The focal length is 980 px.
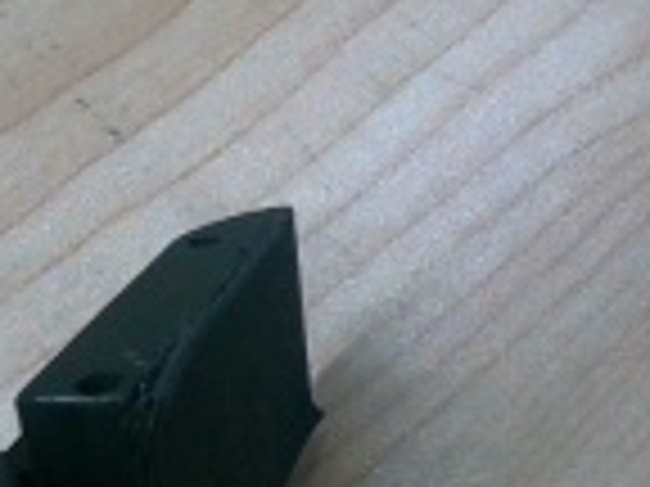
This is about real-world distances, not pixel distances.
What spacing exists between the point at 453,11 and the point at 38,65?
5.6 cm

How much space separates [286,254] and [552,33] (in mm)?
58

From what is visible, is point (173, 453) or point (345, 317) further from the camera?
point (345, 317)

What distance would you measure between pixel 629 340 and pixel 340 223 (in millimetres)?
38

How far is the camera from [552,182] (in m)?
0.119

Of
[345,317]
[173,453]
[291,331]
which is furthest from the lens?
[345,317]

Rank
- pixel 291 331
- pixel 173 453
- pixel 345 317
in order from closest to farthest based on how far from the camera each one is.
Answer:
pixel 173 453
pixel 291 331
pixel 345 317

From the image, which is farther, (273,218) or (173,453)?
(273,218)

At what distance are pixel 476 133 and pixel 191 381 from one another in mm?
62

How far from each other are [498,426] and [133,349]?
4.7 cm

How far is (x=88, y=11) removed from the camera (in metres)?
0.146

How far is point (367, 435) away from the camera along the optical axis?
0.360ft

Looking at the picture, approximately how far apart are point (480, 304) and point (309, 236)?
0.075ft

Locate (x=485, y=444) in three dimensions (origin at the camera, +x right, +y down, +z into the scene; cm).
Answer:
(1.8, 2.2, 10.6)

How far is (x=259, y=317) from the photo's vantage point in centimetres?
8.6

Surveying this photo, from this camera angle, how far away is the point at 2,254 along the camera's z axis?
0.130 meters

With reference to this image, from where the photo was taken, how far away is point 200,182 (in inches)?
5.09

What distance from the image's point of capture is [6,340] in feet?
0.407

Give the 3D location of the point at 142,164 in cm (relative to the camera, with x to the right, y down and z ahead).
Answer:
(-2.2, -1.0, 13.2)

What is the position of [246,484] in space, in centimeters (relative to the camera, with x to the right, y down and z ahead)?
(-0.6, 2.0, 8.3)

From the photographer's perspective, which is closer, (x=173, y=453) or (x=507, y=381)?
(x=173, y=453)

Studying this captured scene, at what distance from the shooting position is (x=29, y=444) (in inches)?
2.83

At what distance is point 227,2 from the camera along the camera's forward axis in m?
0.142
